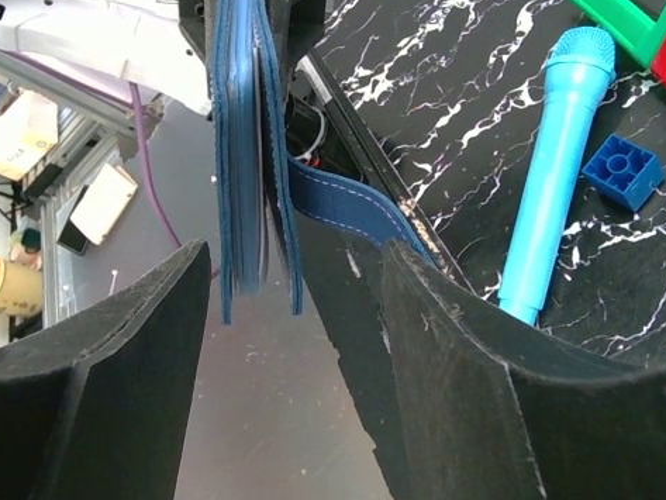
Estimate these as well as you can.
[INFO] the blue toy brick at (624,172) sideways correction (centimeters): 21.3 to the right
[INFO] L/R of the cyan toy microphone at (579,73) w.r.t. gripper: right
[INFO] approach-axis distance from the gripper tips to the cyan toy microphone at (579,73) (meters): 0.237
